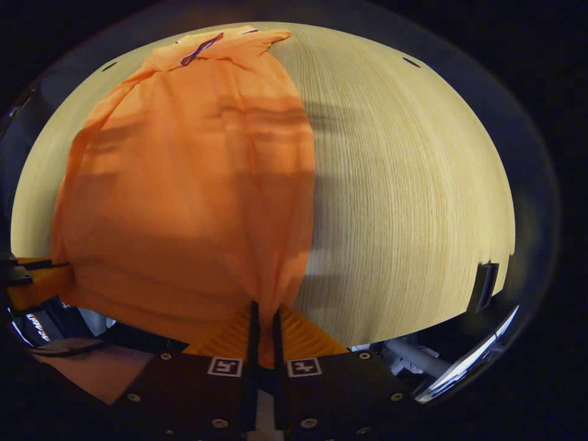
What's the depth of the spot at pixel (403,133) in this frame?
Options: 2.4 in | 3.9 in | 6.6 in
6.6 in
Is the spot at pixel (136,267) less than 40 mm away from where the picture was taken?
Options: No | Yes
No
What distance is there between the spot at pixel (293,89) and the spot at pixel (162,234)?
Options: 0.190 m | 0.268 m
0.190 m
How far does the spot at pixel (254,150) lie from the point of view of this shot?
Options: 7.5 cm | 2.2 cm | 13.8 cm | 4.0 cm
13.8 cm
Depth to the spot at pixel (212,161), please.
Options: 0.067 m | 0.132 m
0.132 m
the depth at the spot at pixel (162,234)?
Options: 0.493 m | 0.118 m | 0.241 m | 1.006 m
0.118 m
